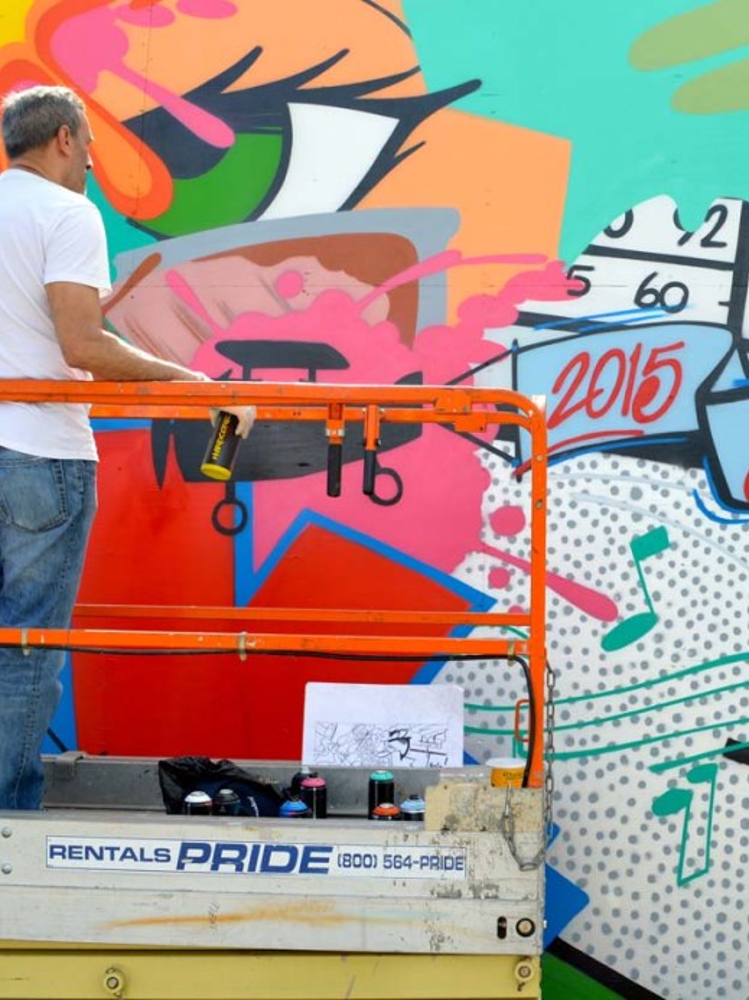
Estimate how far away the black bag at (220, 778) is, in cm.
330.3
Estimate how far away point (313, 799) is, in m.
3.244
